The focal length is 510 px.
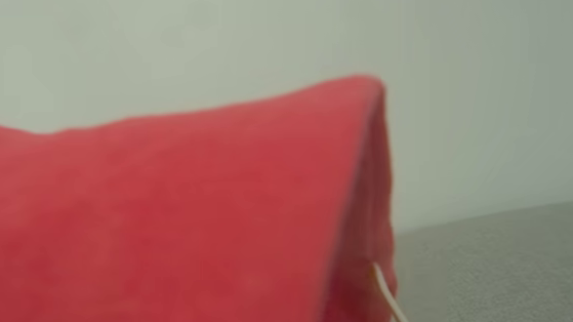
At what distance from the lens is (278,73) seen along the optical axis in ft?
1.74

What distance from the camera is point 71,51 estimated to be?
0.49m

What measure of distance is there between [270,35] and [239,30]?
3.1 centimetres

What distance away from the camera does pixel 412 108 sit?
1.827 ft

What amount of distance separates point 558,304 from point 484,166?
233 millimetres

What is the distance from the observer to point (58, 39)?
488 millimetres

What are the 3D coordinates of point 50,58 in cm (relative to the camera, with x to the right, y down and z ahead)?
(-24.1, -10.8, 49.2)

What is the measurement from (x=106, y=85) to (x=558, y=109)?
1.529ft

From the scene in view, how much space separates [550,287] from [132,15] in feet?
1.40

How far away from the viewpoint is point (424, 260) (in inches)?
18.33

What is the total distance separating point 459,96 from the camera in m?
0.56

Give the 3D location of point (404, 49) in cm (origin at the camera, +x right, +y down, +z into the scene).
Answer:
(11.3, -10.9, 53.7)

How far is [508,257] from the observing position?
442mm

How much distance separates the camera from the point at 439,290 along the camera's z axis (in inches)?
16.44

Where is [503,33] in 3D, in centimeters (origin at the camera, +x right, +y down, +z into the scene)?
(20.7, -12.2, 54.4)

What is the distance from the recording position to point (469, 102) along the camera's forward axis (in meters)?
0.56
